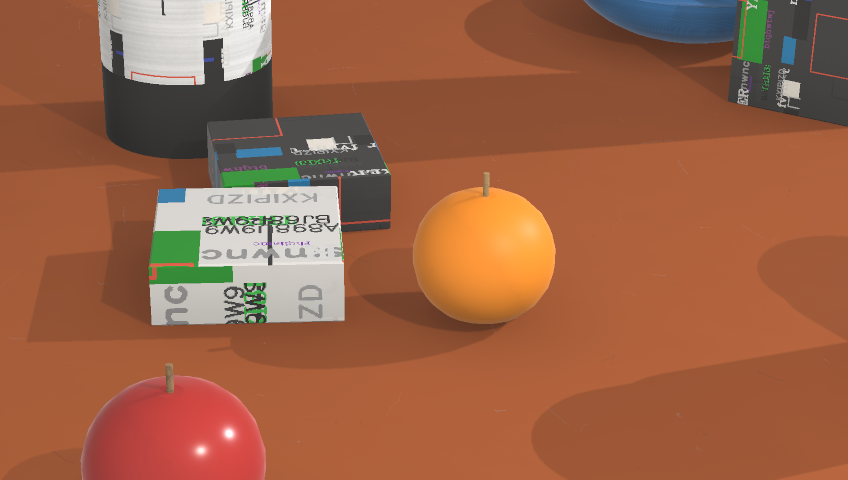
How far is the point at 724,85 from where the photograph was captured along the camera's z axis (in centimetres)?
103.8

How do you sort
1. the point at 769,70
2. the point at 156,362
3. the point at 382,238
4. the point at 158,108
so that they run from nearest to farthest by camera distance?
1. the point at 156,362
2. the point at 382,238
3. the point at 158,108
4. the point at 769,70

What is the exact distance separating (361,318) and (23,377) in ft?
0.470

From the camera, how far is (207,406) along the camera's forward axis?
0.605 meters

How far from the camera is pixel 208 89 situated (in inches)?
36.11

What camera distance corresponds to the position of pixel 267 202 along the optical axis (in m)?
0.816

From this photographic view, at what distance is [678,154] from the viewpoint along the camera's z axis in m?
0.946

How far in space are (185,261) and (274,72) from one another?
0.995 feet

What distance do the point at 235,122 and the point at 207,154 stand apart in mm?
39

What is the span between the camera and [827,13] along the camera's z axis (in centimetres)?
96.6

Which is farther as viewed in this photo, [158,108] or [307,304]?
[158,108]

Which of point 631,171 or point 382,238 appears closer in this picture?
point 382,238

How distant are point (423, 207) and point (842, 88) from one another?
25.2 centimetres

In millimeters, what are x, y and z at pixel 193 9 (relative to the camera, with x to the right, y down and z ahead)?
(-113, -113, 897)

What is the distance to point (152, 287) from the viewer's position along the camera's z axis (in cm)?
76.1

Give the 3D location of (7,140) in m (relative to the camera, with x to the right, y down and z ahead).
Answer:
(-0.216, -0.052, 0.949)

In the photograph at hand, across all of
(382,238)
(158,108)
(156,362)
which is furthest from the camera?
(158,108)

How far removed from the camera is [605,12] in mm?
1086

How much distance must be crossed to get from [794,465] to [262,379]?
0.210 m

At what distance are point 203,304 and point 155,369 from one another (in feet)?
0.138

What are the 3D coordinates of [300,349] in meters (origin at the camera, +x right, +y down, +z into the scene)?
(-0.051, 0.045, 0.754)

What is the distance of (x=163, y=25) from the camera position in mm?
900

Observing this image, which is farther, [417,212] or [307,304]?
[417,212]
